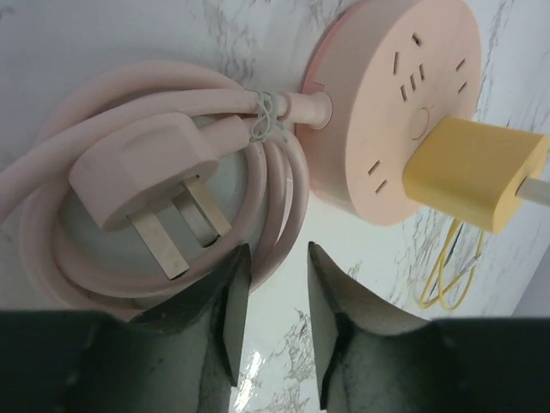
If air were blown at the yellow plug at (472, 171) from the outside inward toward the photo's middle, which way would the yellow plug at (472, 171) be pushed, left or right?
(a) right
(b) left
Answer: (b)
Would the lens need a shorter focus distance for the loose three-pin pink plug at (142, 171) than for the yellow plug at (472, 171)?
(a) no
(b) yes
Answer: (b)
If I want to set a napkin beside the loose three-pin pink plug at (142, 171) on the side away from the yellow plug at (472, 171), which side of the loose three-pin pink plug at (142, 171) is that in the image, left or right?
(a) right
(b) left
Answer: (b)
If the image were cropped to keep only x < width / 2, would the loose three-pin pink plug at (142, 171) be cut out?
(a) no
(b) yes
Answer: (a)
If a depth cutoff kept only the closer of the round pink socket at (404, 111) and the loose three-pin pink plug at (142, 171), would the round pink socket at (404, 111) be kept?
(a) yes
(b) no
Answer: (b)
